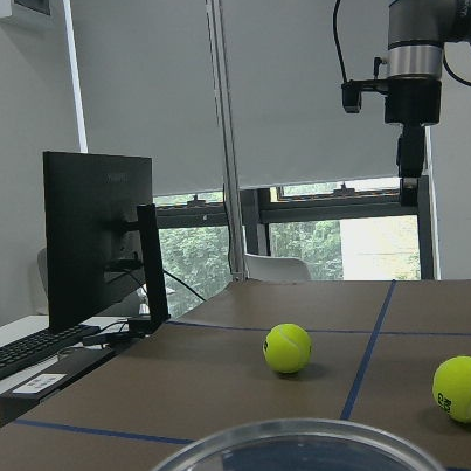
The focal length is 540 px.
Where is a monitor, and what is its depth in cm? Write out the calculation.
Location: (99, 210)
Endpoints: (103, 156), (107, 307)
Size in pixels = √((107 - 103)² + (307 - 156)²) = 151 px
Actual size ≈ 31.0 cm
Distance from the camera = focal length × actual size / size in pixels = 540 × 31.0 / 151 = 110.9 cm
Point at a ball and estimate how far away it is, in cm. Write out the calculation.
Location: (466, 389)
Endpoints: (466, 357), (466, 422)
Size in pixels = 422 - 357 = 65 px
Actual size ≈ 6.6 cm
Distance from the camera = focal length × actual size / size in pixels = 540 × 6.6 / 65 = 54.8 cm
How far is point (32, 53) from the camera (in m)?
2.500
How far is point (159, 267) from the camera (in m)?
1.174
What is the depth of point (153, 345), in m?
0.928
